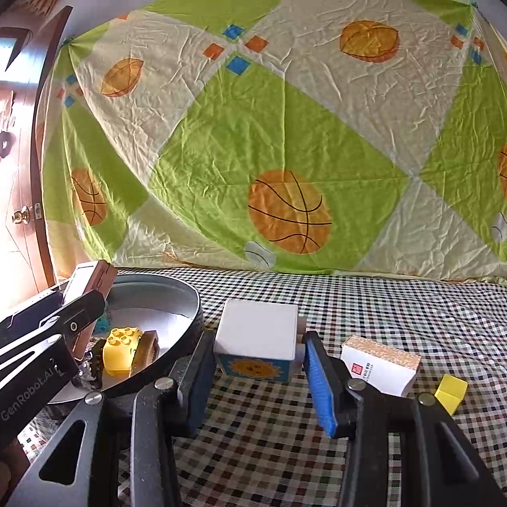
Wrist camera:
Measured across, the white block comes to 4 centimetres.
